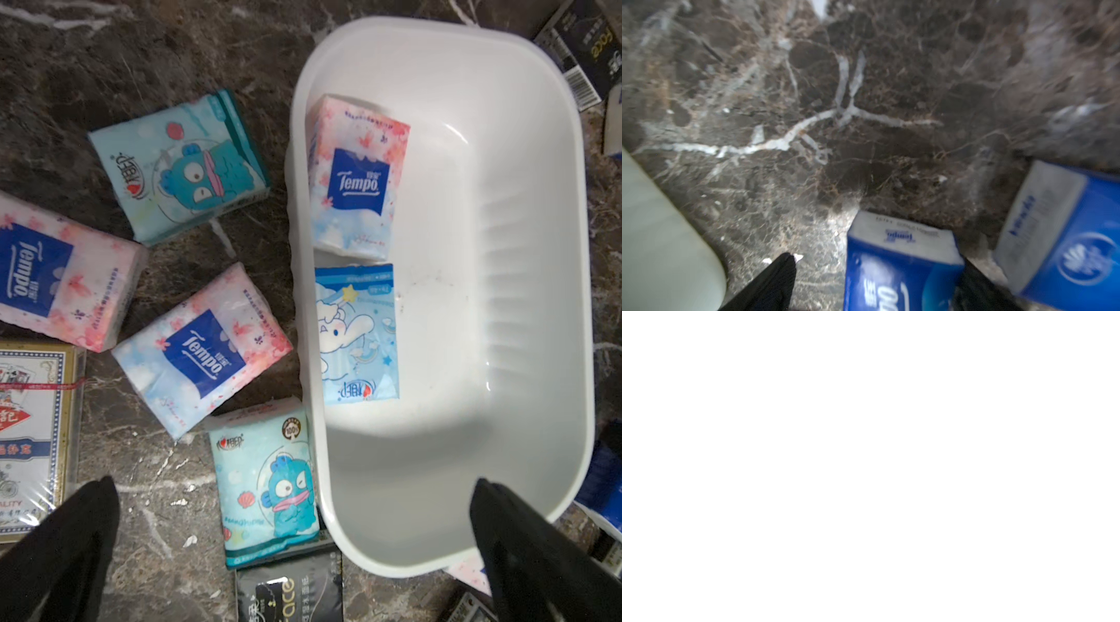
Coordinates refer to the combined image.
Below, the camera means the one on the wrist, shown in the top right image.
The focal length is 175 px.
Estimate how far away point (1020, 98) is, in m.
0.076
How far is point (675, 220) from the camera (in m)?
0.130
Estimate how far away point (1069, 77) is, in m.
0.071
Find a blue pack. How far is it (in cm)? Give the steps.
Pixel: (900, 268)
Edges: (846, 260), (964, 266)
Size in pixels = sqrt((964 - 846)**2 + (266 - 260)**2) = 118 px
True size ~ 5.2 cm
Depth = focal length * true size / size in pixels = 175 * 5.2 / 118 = 7.7 cm
